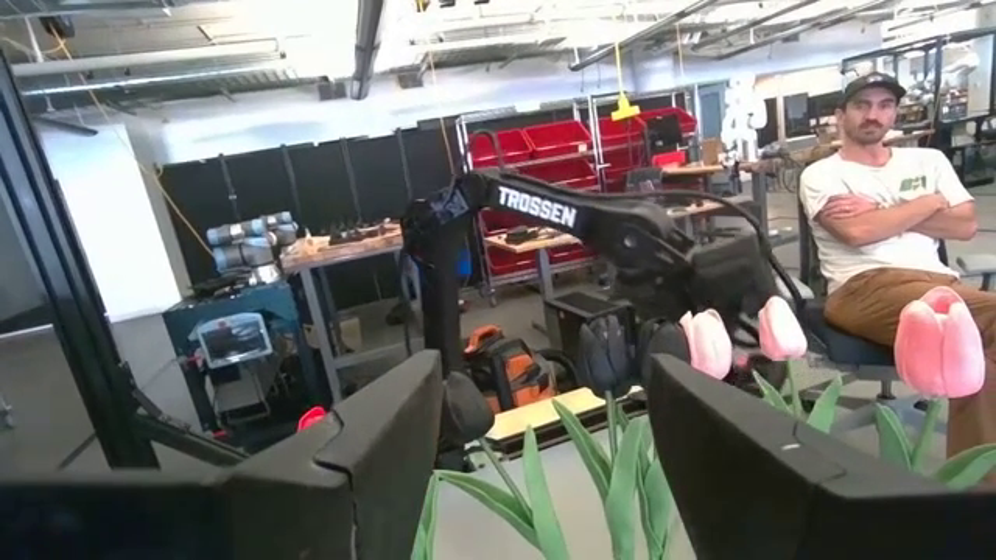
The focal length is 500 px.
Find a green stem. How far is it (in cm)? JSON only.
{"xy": [936, 403], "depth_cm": 24.2}
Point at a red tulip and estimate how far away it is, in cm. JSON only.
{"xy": [939, 339], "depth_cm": 22.4}
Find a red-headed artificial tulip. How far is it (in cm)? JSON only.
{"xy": [780, 329], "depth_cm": 36.8}
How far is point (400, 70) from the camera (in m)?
4.832
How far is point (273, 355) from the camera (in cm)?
264.2
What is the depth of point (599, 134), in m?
4.530
